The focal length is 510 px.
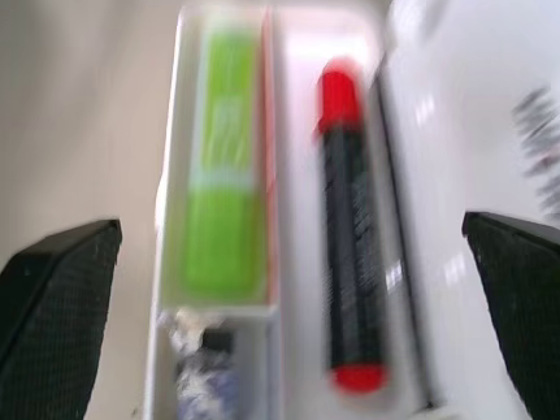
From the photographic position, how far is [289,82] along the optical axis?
0.697ft

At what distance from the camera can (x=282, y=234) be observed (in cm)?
18.8

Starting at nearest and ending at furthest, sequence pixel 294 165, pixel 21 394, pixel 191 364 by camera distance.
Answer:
pixel 21 394, pixel 191 364, pixel 294 165

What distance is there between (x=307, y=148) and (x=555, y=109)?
0.303ft

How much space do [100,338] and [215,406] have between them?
0.065 m

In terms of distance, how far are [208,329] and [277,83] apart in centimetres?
10.8

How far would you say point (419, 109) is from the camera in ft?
0.618

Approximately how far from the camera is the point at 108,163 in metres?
0.195

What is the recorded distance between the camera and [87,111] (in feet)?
0.666

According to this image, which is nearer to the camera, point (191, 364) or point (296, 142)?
point (191, 364)

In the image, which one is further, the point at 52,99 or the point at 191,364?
the point at 52,99

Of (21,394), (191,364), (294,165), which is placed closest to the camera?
(21,394)

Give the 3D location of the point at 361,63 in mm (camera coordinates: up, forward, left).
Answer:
(63, 218, -35)

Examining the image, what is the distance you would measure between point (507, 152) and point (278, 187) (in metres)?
0.082

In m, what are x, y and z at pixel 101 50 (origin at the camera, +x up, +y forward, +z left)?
(0.069, 0.215, 0.077)

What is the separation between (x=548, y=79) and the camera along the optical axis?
0.132m

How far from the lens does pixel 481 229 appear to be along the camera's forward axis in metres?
0.100

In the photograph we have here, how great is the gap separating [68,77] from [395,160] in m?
0.139

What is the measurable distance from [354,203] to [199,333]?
0.066m

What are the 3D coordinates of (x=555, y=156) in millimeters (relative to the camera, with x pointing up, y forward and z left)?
(13, 128, -67)

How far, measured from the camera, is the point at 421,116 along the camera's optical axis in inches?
7.38

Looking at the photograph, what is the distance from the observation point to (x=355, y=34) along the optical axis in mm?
223
